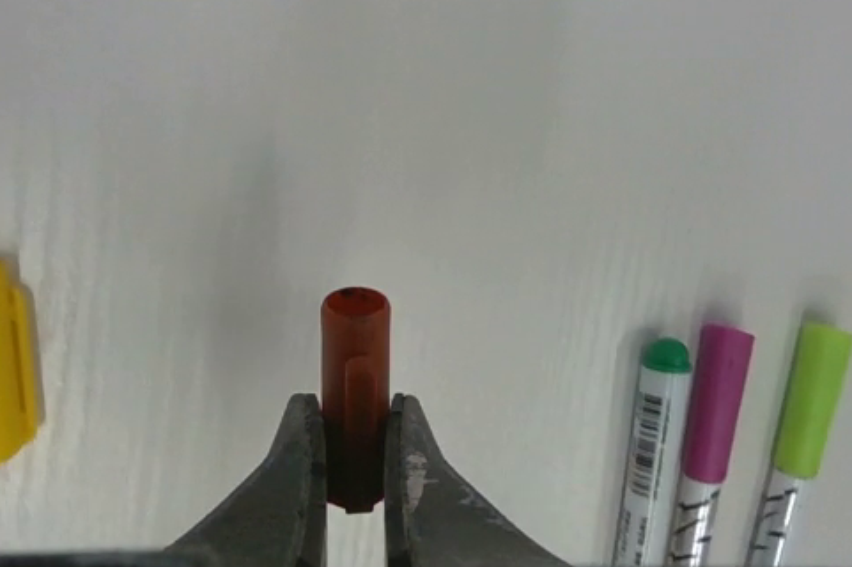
How wide do my fingers need to spread to hold the dark red pen cap located at (355, 341)?
-> 11 millimeters
depth from camera for the dark red pen cap located at (355, 341)
[A] 252 millimeters
[B] 118 millimeters
-> B
Along whichever side is longest, how long is the dark red pen cap located at (355, 341)?
[A] 19 millimeters
[B] 38 millimeters
-> B
